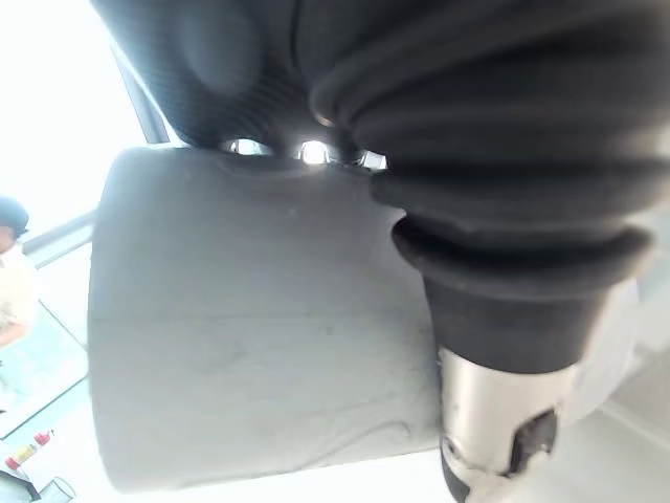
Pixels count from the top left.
Input: Which sits further from the lens, the spot at (135, 422) or the spot at (605, 386)? Return JSON.
Output: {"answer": "spot at (605, 386)"}
Input: Is the separation between the spot at (291, 431) and the camera under 5 centimeters? Return JSON.
Output: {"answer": false}
Input: Give me the range from the camera to the spot at (141, 319). Measure in centimeters. Return JSON.
Output: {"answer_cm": 6.7}
Input: How far back from the lens is the spot at (254, 331) (centimeters)? Return JSON.
Output: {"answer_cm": 7.0}
